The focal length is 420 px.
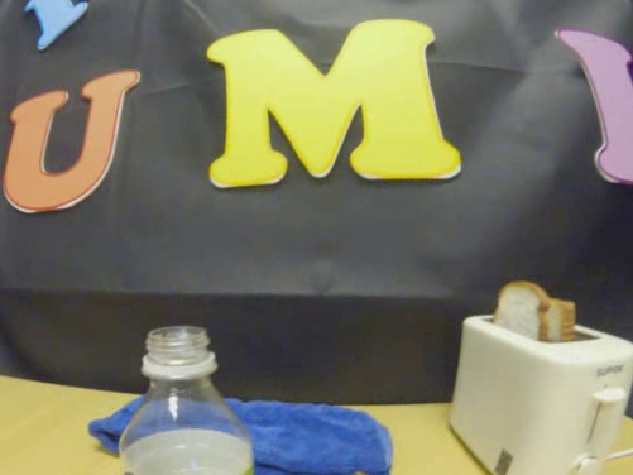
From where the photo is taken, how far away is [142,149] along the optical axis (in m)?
0.61

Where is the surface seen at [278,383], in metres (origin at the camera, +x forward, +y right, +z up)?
(0.529, -0.049, -0.230)

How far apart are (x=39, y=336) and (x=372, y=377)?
0.58 m

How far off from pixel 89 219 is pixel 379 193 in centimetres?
46.4

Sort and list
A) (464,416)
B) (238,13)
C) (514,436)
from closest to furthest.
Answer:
(514,436) < (464,416) < (238,13)

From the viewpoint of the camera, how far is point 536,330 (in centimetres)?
35.8

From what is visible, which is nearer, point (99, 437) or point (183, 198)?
point (99, 437)

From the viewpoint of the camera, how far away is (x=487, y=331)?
398 mm

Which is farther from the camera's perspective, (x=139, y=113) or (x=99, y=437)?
(x=139, y=113)

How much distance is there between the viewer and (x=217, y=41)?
2.004ft

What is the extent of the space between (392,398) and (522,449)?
249mm

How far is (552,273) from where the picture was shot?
0.49 metres

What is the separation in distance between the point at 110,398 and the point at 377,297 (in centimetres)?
42.4

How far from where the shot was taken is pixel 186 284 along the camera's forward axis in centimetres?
55.5

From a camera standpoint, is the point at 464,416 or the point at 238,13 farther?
the point at 238,13

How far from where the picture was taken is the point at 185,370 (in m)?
0.15

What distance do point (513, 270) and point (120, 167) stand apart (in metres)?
0.62

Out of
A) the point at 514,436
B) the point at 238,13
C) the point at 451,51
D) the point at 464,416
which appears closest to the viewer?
the point at 514,436

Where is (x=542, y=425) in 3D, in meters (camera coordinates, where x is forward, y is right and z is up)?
(0.275, 0.207, -0.167)

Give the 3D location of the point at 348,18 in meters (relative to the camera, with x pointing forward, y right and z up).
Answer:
(0.576, 0.070, 0.415)

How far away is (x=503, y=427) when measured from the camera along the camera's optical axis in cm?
32.2

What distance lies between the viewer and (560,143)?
0.49 m

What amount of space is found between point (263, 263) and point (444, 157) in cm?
29.9
